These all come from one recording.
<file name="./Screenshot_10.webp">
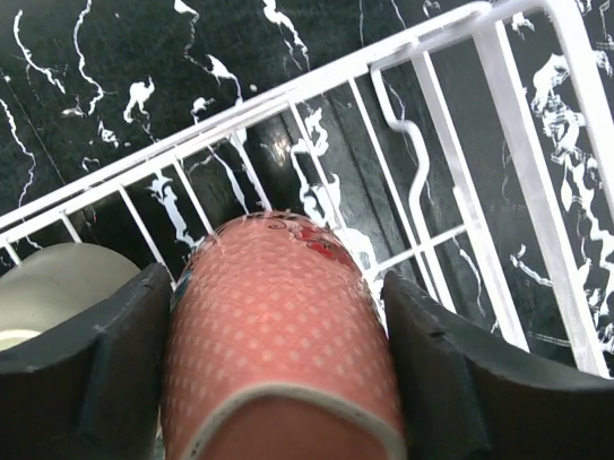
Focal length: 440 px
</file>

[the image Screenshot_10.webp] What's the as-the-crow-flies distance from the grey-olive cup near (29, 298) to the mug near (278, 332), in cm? 8.9 cm
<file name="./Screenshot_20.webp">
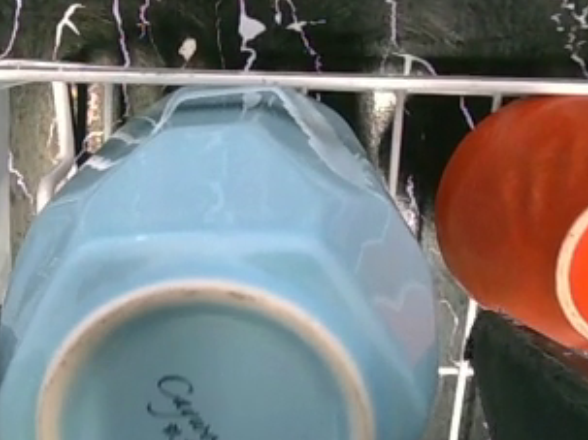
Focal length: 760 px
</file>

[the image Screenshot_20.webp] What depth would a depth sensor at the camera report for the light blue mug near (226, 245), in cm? 10.0 cm
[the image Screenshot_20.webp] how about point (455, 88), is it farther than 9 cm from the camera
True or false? true
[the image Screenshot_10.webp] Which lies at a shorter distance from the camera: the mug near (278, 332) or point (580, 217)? the mug near (278, 332)
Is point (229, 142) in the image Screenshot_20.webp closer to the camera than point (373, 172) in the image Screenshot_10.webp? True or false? true
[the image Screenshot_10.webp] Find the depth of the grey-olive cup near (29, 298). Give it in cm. 13.7 cm
